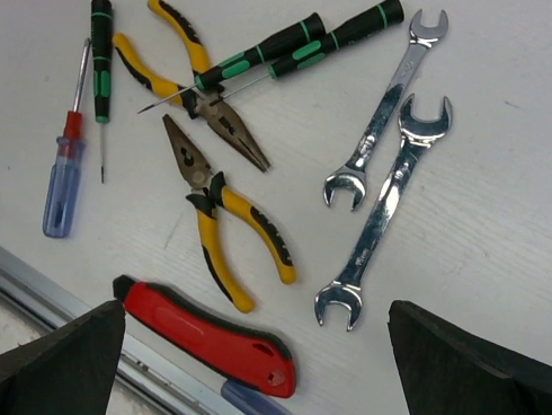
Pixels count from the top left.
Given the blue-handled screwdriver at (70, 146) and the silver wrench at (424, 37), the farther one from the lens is the blue-handled screwdriver.
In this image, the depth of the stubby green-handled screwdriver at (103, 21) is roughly 35.1 cm.
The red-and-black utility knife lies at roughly 30.1 cm from the camera.
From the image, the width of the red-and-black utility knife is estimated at 3.2 cm.
